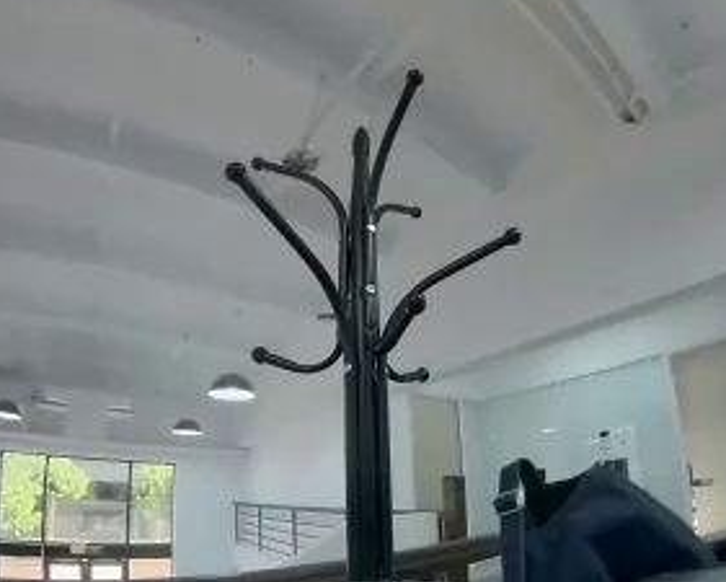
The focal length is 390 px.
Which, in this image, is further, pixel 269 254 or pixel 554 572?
pixel 269 254

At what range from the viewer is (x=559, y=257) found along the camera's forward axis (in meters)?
2.852

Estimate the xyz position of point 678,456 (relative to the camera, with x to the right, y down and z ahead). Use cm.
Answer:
(319.7, 150.5, 298.6)

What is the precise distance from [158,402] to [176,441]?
2.424ft

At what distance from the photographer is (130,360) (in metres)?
5.516

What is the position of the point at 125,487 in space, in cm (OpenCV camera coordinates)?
(-405.5, 306.3, 541.4)

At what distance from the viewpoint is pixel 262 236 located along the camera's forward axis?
13.156 ft

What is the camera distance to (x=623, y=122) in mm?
2434

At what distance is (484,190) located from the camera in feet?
11.335

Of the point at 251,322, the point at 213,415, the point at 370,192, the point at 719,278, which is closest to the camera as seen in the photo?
the point at 370,192

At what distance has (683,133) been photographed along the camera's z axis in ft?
7.416

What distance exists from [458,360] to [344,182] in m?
1.869

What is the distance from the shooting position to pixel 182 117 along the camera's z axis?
9.332 ft

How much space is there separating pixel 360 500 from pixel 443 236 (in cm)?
369.3

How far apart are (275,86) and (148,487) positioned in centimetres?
630.2

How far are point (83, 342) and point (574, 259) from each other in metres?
6.117

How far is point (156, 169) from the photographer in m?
3.236

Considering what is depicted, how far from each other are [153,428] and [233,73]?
18.571 feet

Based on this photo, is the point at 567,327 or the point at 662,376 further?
the point at 662,376

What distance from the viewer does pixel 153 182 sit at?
3296 millimetres

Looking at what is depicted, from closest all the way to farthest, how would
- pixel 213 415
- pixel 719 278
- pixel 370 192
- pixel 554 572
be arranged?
pixel 554 572 → pixel 370 192 → pixel 719 278 → pixel 213 415

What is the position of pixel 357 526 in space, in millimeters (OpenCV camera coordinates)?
(-8, 248, 363)
